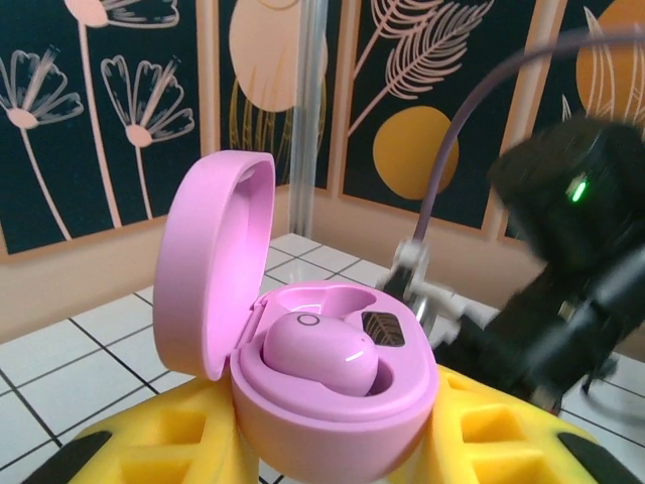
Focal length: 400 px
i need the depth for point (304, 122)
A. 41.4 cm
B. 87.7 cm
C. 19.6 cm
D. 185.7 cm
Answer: B
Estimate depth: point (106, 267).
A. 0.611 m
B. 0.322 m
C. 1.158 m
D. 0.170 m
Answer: A
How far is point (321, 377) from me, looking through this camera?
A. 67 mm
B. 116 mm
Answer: A
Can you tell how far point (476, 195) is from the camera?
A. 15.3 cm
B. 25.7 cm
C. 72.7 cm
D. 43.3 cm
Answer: C
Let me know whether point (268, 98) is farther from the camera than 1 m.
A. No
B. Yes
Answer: A
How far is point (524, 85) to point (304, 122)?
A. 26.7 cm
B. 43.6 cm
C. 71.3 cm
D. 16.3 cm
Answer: B
